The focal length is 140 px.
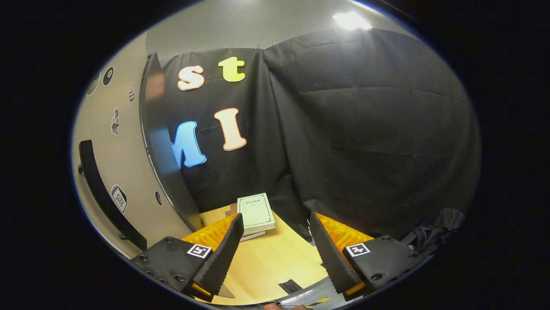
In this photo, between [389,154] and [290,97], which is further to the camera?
[290,97]

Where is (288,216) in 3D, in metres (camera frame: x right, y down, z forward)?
(0.111, 0.588, 1.120)

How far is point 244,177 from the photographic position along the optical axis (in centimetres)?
95.1

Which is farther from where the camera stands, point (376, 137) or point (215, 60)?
point (215, 60)

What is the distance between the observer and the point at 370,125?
542 mm

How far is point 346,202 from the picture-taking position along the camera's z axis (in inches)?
28.56

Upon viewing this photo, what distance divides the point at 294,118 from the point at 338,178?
491mm

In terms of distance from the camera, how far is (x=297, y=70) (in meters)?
0.706

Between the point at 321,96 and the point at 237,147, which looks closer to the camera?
the point at 321,96

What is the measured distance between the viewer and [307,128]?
2.588 feet

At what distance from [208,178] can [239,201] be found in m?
0.289

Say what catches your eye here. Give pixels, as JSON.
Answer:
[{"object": "door", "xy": [128, 172]}]

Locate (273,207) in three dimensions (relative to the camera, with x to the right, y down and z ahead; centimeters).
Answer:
(-1.8, 47.0, 109.8)

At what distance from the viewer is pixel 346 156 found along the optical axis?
2.221 ft

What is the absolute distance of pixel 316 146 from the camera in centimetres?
78.4

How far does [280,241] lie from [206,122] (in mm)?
863

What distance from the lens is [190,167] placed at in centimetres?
73.9

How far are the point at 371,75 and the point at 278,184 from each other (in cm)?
103.3
